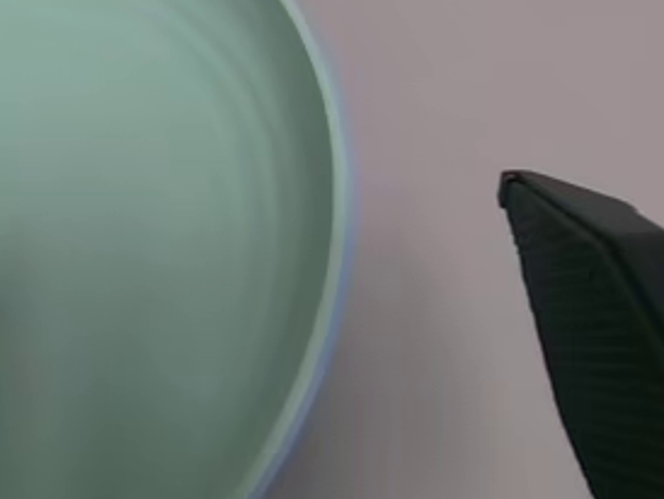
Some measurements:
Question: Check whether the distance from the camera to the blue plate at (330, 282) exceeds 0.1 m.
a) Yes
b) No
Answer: a)

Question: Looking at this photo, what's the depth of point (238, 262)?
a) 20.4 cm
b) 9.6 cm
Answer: a)

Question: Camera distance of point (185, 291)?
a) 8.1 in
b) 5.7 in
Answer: a)

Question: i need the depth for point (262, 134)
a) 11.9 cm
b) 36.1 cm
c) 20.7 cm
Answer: c)

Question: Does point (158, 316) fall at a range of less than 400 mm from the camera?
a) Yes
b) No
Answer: a)

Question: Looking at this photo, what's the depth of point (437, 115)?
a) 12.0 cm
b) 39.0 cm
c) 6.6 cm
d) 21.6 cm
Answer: d)

